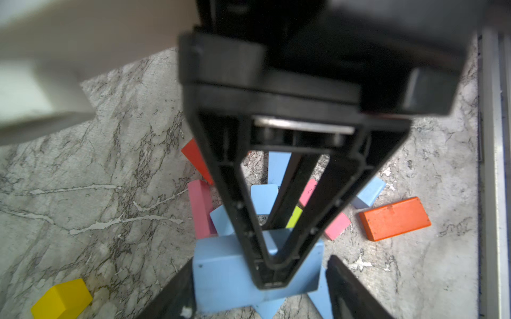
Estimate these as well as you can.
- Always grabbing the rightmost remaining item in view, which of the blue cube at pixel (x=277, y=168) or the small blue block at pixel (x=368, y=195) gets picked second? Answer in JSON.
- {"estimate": "the blue cube"}
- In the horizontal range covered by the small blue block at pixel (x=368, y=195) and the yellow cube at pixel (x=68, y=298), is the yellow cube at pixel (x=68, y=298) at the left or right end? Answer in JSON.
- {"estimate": "left"}
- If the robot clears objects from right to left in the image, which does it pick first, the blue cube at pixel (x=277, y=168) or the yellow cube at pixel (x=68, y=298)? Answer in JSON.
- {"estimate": "the blue cube"}
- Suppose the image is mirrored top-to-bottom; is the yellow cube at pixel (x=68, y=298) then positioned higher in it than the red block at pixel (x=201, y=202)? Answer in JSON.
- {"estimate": "yes"}
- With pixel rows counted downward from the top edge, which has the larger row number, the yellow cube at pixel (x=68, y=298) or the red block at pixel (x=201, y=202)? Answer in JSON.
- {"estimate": "the yellow cube"}
